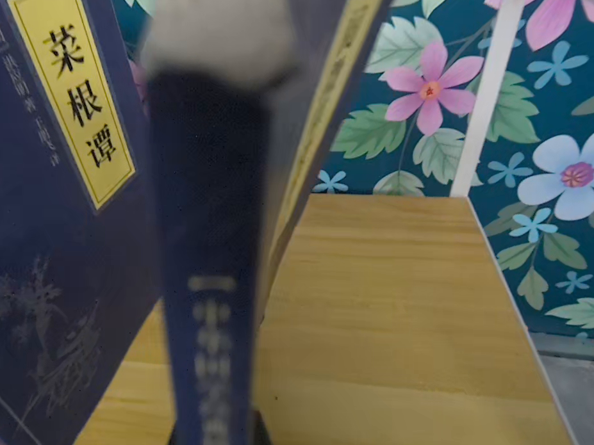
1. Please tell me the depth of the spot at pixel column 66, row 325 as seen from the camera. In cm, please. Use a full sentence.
Relative to the camera, the spot at pixel column 66, row 325 sits at a depth of 18.2 cm.
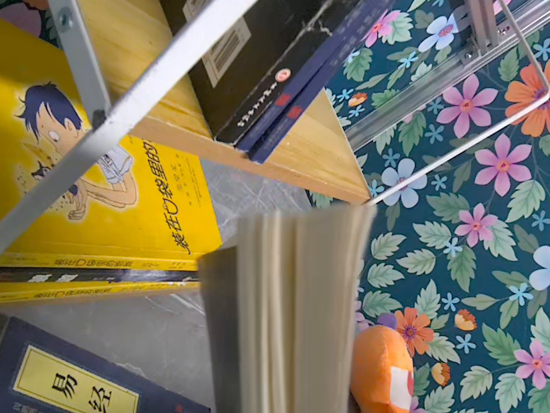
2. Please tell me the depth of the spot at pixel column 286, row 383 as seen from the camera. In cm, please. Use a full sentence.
Relative to the camera, the spot at pixel column 286, row 383 sits at a depth of 6.9 cm.
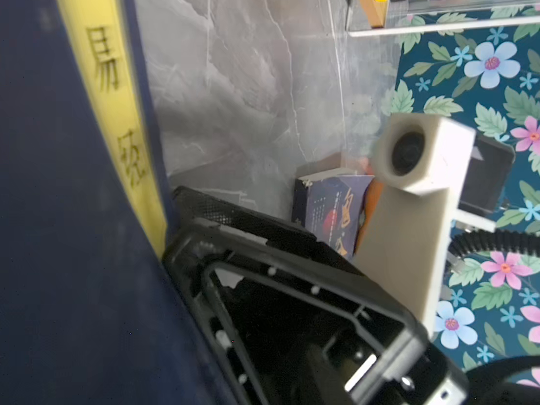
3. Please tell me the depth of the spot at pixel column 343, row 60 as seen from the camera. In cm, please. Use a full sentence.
Relative to the camera, the spot at pixel column 343, row 60 sits at a depth of 34.8 cm.
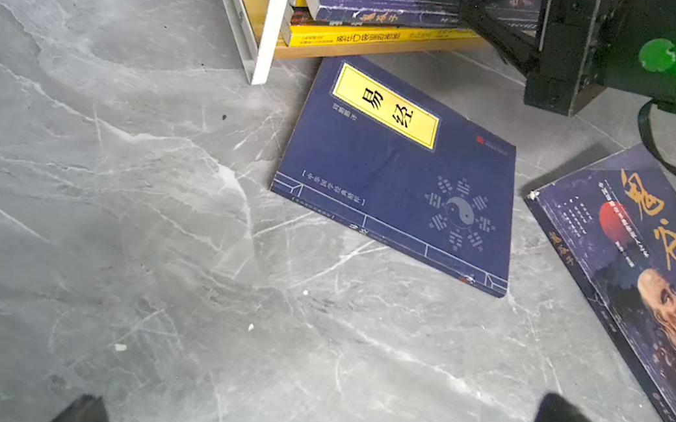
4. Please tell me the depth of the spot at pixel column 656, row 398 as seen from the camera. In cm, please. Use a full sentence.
Relative to the camera, the spot at pixel column 656, row 398 sits at a depth of 34.0 cm.
